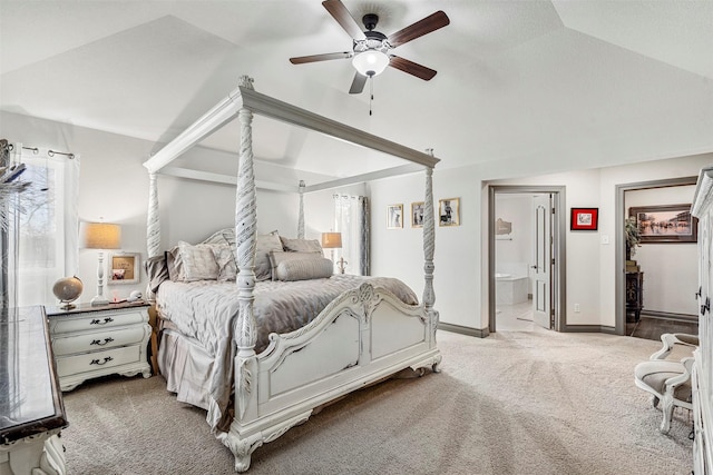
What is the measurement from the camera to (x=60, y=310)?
2646 millimetres

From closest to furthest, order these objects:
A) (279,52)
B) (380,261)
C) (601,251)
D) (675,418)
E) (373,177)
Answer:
(675,418) < (279,52) < (373,177) < (601,251) < (380,261)

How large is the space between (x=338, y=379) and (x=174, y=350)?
1406 mm

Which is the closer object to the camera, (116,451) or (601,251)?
(116,451)

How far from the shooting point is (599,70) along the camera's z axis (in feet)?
9.46

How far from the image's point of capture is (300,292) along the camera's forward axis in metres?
2.42

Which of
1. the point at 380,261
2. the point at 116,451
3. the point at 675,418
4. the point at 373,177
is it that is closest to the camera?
the point at 116,451

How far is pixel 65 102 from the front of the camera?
9.61ft

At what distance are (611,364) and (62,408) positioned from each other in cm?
426

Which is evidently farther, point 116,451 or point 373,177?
point 373,177

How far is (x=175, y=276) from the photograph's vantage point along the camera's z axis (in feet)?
10.8

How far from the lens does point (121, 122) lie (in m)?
3.30

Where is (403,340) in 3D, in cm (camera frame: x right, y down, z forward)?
(42, 92, 290)

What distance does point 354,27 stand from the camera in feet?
6.73

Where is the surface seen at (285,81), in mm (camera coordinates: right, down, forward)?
(-761, -1677, 3512)

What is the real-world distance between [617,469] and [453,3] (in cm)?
310

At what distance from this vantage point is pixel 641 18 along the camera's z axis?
6.69ft

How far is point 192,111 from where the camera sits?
3.50 meters

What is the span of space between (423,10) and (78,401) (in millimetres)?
3947

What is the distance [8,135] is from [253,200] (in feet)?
8.87

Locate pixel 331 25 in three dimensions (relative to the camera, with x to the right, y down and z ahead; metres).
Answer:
(-0.20, -1.68, 2.58)

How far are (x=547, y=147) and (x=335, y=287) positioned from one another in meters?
2.94

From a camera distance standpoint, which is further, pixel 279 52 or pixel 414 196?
pixel 414 196
